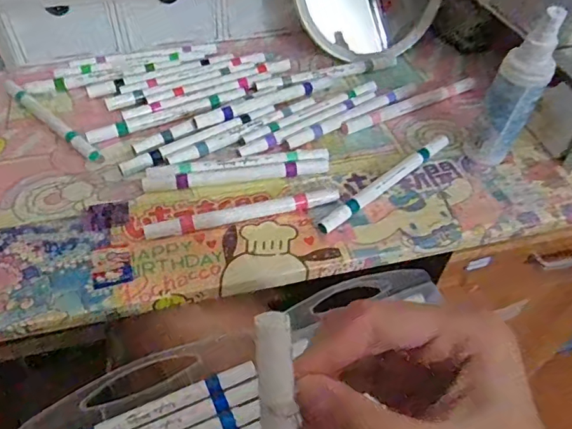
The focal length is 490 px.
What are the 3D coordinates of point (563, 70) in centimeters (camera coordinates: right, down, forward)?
(23.9, -12.4, 45.1)

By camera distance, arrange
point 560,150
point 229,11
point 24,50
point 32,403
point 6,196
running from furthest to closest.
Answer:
point 229,11 → point 24,50 → point 560,150 → point 6,196 → point 32,403

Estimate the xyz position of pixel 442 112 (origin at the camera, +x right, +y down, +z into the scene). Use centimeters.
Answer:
(15.5, -10.2, 51.2)

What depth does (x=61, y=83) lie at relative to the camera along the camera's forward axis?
515 mm

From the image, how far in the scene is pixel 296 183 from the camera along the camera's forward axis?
17.24 inches

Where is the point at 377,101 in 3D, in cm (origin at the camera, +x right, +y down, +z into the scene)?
(9.3, -11.5, 51.9)

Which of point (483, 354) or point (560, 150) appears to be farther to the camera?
point (560, 150)

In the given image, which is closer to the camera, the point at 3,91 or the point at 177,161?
the point at 177,161

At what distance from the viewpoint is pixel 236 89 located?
20.33 inches

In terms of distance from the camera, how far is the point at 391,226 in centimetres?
41.1

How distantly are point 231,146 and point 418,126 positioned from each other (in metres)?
0.19

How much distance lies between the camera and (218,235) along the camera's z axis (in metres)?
0.40

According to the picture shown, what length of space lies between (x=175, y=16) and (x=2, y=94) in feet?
0.69

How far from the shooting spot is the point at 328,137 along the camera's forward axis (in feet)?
1.57

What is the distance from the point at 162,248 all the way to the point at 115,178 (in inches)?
3.66

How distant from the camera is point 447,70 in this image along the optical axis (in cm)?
58.1

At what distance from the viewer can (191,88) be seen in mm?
514

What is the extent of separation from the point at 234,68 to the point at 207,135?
120 mm

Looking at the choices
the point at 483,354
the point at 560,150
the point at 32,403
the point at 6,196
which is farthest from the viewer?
the point at 560,150

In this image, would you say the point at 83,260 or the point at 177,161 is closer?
the point at 83,260

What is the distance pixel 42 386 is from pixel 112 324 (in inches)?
2.56

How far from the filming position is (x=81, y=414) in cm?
34.1

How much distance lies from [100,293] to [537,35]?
0.38 metres
